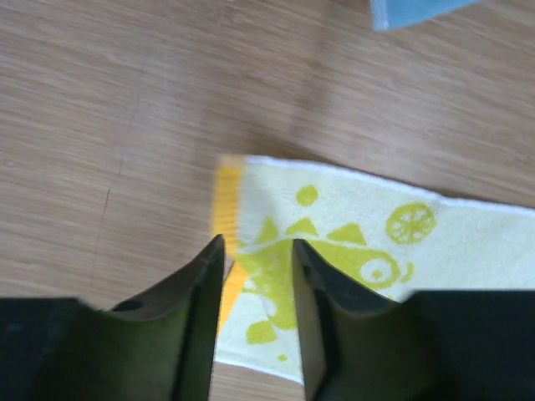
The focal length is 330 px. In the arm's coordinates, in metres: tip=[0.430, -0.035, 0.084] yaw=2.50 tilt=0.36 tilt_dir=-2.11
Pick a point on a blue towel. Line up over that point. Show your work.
Blue towel: pixel (390, 14)
Going straight down, the gripper lands at: (265, 178)
Gap right in the picture: about 0.053 m
Gap up in the picture: about 0.091 m
Picture right, in the arm's axes = (cos(yaw), sin(yaw)) = (cos(2.50), sin(2.50)) = (-0.801, 0.598)
Picture up, in the arm's axes = (-sin(yaw), cos(yaw)) = (-0.598, -0.801)
Move = gap right * picture right + gap up * picture up = 0.053 * (-0.801, 0.598) + 0.091 * (-0.598, -0.801) = (-0.097, -0.041) m
Target = tip + move = (0.430, -0.035) + (-0.097, -0.041) = (0.333, -0.076) m
Length of the move = sqrt((-0.097)^2 + (-0.041)^2) = 0.105 m
Already lined up (within 0.02 m)? 0.105 >= 0.02, so no
